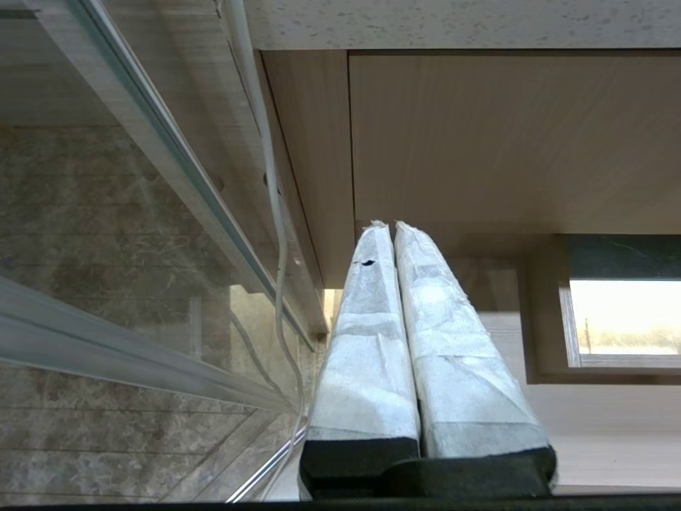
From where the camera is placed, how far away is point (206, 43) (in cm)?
23.3

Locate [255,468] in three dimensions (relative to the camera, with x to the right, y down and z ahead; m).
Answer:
(-0.149, 0.370, 0.789)

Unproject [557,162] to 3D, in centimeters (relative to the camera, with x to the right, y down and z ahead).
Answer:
(18.5, -7.9, 38.8)

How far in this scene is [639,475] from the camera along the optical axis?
1.896ft

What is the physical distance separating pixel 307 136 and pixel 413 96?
0.309 feet

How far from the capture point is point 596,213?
484mm

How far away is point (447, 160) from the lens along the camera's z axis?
0.393 m

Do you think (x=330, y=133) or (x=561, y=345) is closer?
(x=330, y=133)

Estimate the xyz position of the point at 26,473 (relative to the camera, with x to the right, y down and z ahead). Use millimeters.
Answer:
(-553, 383, 801)

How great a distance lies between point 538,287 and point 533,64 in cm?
40.9

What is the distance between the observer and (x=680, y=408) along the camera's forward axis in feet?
1.980

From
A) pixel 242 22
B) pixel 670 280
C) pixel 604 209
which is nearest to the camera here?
pixel 242 22

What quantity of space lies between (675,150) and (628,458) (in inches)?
16.92

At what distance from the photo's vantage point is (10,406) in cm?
84.3

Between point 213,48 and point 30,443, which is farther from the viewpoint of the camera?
point 30,443

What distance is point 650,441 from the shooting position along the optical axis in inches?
23.27

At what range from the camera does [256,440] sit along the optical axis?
812 mm

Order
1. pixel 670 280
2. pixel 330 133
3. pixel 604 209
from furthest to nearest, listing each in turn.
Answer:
pixel 670 280, pixel 604 209, pixel 330 133

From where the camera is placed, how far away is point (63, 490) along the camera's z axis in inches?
31.04

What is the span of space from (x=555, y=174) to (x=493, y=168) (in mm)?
60

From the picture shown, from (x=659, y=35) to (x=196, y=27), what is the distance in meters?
0.237

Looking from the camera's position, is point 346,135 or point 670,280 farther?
point 670,280

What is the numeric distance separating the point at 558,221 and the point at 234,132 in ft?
1.245
